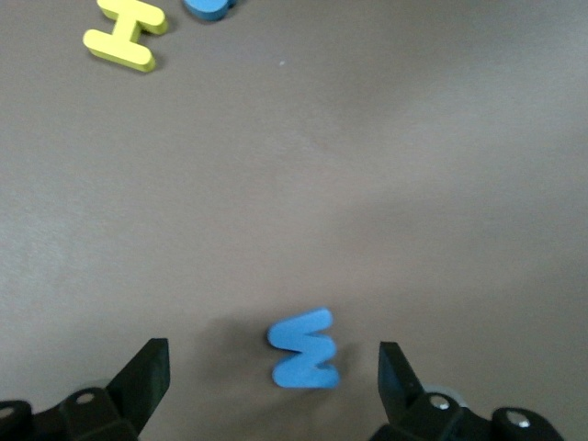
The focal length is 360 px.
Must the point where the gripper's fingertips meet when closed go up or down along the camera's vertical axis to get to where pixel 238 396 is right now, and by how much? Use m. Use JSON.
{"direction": "down", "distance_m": 0.023}

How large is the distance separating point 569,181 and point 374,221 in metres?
0.114

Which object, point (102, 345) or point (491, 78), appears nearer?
point (102, 345)

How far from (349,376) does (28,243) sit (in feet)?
0.561

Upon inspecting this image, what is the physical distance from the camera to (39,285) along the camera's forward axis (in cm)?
16.9

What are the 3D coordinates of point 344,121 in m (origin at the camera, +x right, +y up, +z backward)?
(0.025, 0.054, -0.186)

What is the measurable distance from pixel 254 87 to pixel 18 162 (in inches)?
4.72

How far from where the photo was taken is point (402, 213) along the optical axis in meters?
0.187

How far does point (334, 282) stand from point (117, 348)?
0.112 meters

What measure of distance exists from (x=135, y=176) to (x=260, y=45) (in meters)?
0.092

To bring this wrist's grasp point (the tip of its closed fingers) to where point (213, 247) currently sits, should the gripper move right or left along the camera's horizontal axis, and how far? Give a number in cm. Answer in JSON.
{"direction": "left", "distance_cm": 3.1}

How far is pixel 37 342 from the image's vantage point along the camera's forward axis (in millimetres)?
168

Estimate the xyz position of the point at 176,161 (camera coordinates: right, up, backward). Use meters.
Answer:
(-0.060, 0.032, -0.177)

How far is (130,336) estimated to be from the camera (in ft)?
0.567

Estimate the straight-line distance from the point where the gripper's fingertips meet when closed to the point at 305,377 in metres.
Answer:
0.020

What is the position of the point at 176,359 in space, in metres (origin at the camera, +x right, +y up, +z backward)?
(-0.059, -0.067, -0.174)

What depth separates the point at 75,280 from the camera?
0.561 feet

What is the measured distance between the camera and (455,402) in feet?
0.342

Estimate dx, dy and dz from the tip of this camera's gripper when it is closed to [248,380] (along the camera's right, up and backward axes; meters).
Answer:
(-0.014, -0.016, -0.013)

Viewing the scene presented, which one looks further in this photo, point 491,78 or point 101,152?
point 491,78

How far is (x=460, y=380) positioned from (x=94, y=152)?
0.221 m

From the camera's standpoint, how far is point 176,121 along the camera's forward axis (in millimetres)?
178

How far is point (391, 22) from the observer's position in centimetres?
18.9

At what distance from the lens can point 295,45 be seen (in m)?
0.184

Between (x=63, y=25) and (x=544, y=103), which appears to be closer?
(x=63, y=25)
